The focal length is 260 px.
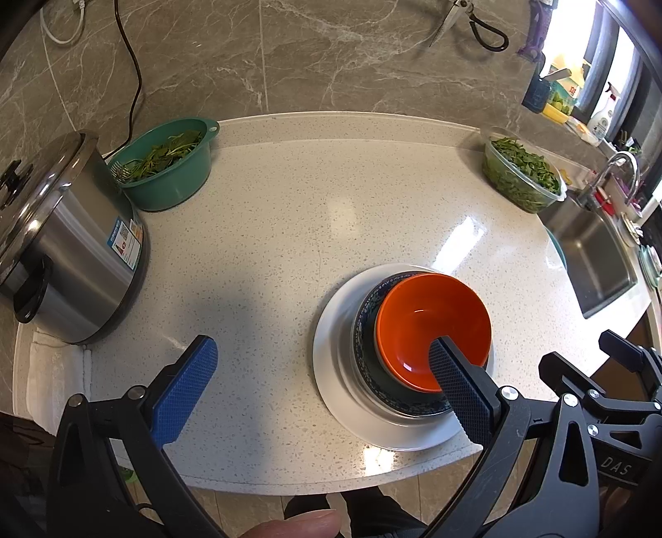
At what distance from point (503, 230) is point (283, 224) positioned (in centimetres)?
34.1

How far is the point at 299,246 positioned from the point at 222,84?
329mm

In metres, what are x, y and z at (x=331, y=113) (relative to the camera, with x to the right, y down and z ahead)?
(0.014, -0.277, 0.400)

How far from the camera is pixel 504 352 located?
0.23 metres

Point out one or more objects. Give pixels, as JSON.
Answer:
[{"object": "steel rice cooker", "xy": [62, 243]}, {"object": "white plate", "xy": [335, 373]}, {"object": "orange bowl", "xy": [430, 323]}, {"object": "dark blue patterned bowl", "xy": [368, 356]}]

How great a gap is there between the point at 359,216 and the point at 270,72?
0.29 meters

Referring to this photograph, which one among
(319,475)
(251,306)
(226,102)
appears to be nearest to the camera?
(319,475)

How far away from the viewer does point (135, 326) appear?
222 millimetres

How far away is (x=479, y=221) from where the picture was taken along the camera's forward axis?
1.113 feet

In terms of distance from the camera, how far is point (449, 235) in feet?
1.04

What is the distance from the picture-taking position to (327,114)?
1.314 feet

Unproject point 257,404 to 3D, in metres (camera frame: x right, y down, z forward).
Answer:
(-0.059, 0.122, 0.199)

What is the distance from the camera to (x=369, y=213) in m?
0.32

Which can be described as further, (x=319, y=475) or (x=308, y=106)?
(x=308, y=106)

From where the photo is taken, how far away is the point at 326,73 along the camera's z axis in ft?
1.10

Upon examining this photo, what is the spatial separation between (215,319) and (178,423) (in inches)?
7.28

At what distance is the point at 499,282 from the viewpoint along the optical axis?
28.4 cm

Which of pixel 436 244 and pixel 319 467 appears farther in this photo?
pixel 436 244
